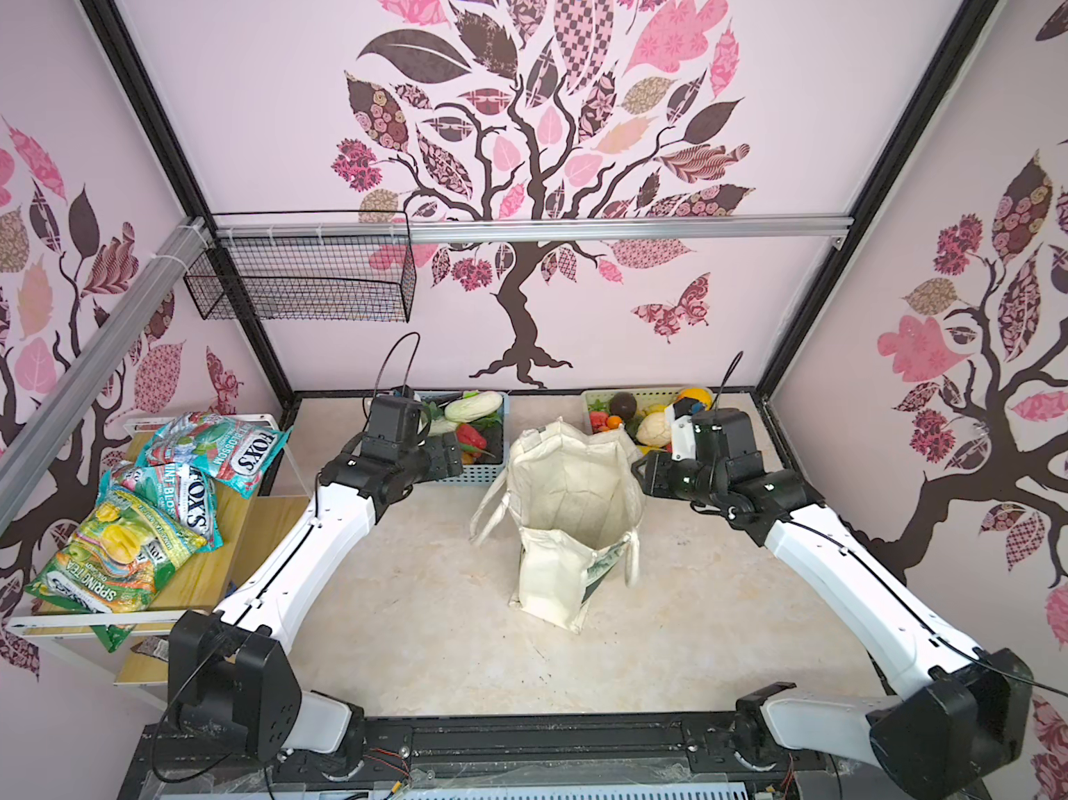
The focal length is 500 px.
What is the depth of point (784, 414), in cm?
123.8
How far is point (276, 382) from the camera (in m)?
1.188
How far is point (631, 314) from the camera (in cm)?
112.6
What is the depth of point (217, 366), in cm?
98.9
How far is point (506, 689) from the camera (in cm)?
81.4
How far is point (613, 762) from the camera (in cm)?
74.8
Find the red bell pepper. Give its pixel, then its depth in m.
(465, 432), 1.063 m
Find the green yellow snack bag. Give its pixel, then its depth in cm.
(128, 543), 55.0 cm
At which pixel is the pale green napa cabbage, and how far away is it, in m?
(470, 407), 1.071 m
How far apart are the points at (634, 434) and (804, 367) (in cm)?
45.8
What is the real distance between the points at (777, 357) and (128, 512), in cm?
125.5
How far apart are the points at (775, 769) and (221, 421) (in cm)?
92.4
